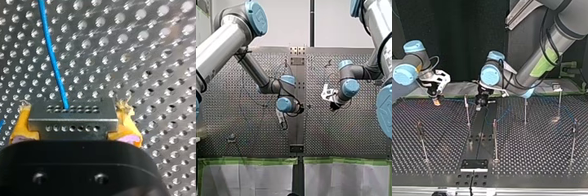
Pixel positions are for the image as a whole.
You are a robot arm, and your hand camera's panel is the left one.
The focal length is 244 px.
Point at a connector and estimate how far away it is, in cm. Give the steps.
Position in the image: (72, 112)
Endpoints: (29, 118), (117, 118)
Span in pixels = 117 - 29 = 88 px
True span ≈ 4.2 cm
Depth = focal length · true span / span in pixels = 244 · 4.2 / 88 = 11.6 cm
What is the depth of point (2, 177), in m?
0.08
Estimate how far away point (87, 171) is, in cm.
7.7
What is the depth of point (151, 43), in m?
0.24
